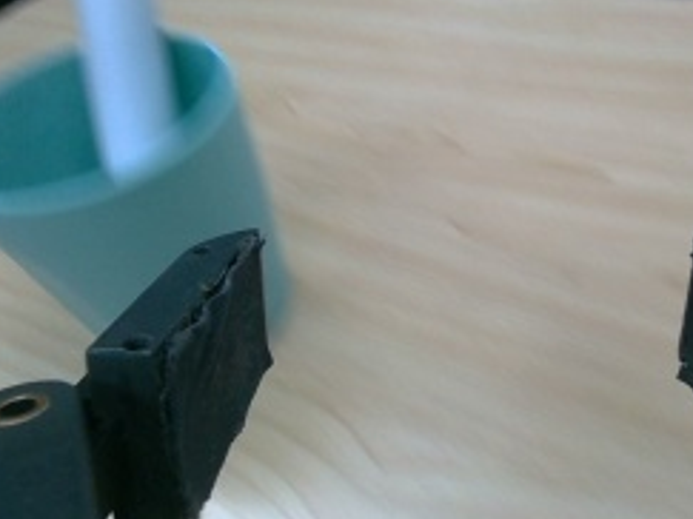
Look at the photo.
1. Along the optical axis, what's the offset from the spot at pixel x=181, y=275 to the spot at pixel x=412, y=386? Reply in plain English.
I'd say 13.1 cm.
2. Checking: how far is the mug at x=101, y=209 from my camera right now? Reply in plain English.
Somewhere near 17.6 cm.
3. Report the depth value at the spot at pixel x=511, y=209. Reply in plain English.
It's roughly 26.5 cm from the lens.
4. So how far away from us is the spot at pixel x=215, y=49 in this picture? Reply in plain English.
That's 20.6 cm.
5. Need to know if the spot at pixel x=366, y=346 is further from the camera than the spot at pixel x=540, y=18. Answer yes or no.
No
